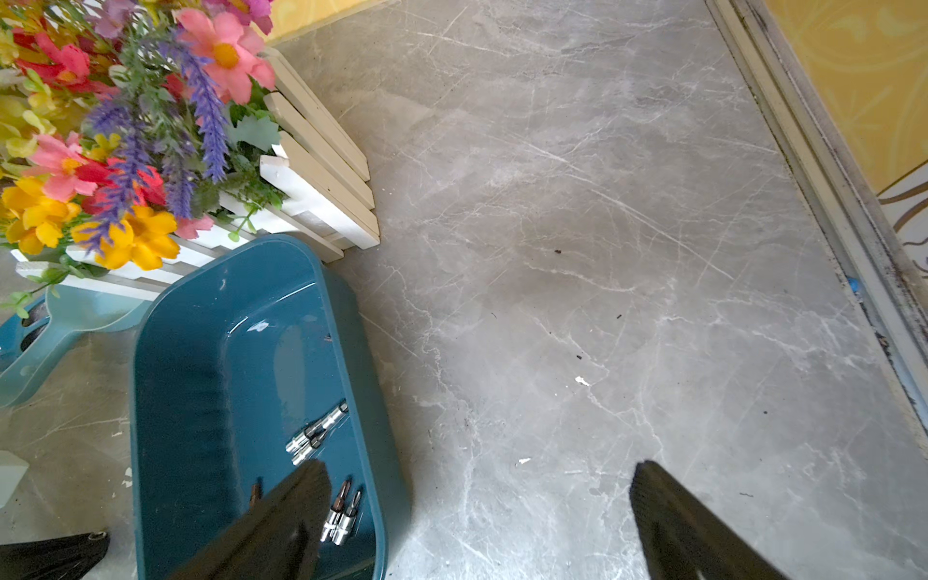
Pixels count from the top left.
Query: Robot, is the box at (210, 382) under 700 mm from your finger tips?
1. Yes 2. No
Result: 1.
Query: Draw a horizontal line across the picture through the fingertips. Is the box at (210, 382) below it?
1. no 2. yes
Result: 1.
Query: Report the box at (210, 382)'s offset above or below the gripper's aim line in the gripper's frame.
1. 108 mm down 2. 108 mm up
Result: 1.
